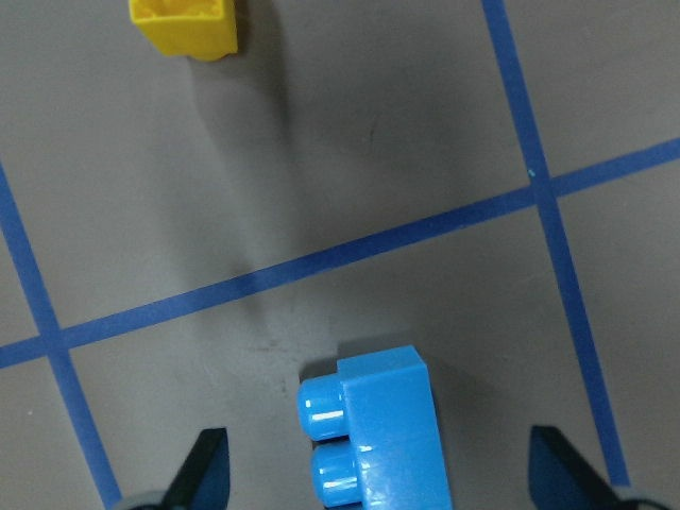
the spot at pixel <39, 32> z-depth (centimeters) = 21.3
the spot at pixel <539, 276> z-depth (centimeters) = 23.6
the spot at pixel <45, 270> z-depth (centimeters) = 22.3
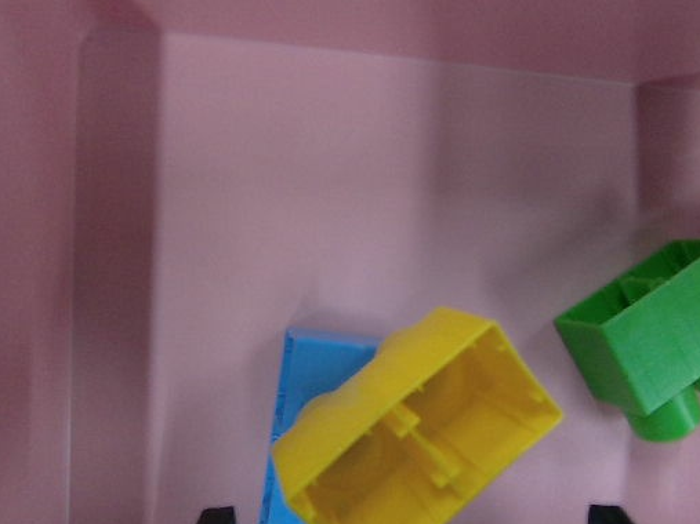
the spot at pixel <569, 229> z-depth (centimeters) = 25.3
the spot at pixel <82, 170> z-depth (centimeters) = 22.0
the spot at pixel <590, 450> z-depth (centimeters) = 25.5
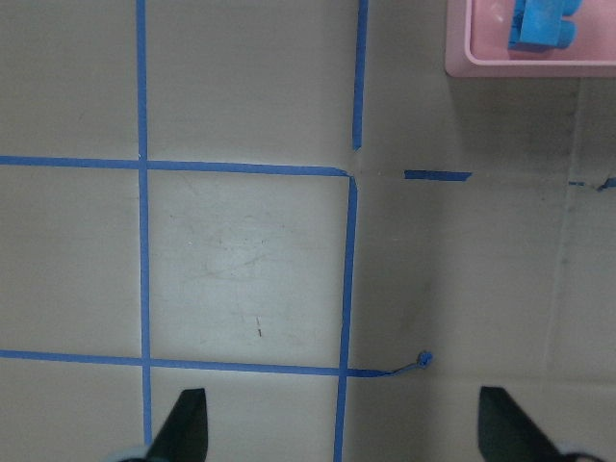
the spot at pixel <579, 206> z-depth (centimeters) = 49.8
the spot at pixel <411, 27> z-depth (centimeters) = 47.6
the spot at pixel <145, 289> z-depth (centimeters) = 53.2
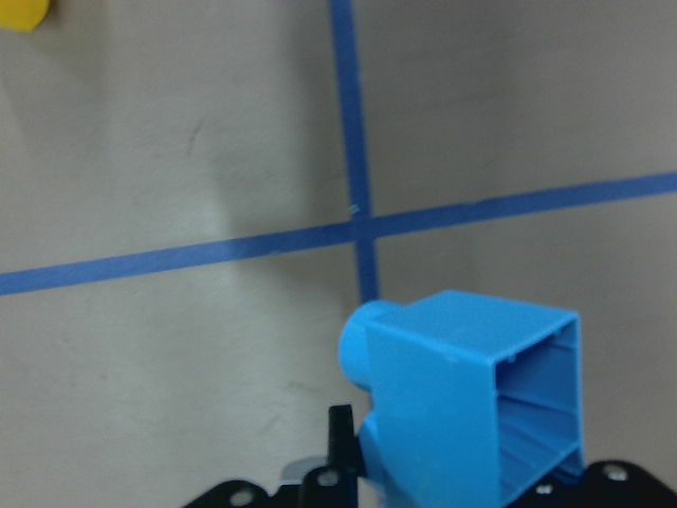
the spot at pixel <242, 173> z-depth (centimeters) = 24.9
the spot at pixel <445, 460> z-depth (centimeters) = 11.0
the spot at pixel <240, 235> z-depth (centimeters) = 25.6
